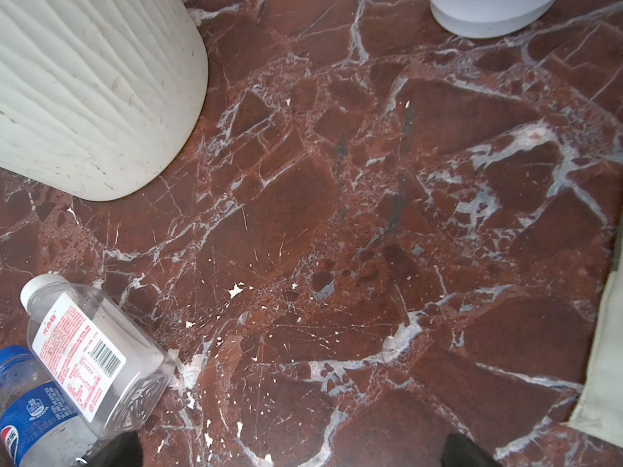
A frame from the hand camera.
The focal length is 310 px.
If the white-capped bottle at pixel (x=111, y=368) were spun around to face directly toward the blue cap at pixel (x=11, y=351), which side of the picture would it be facing, left or right? Answer: left
Should an alarm that triggers when the white-capped bottle at pixel (x=111, y=368) is left of the gripper in the camera view stay silent? Answer: no
